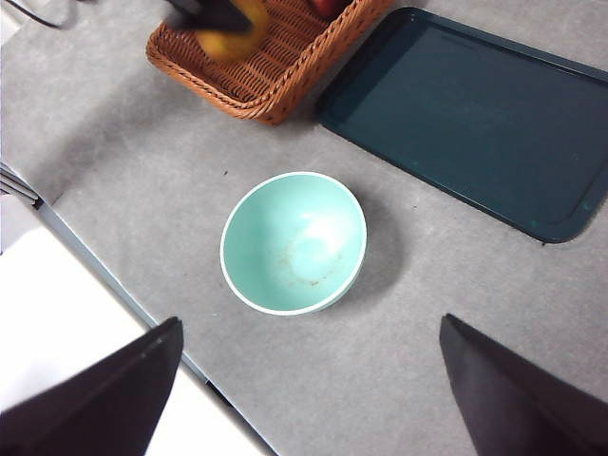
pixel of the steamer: steamer not visible
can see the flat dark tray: Y
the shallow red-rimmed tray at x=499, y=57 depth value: not in this picture
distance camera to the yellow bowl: not in this picture
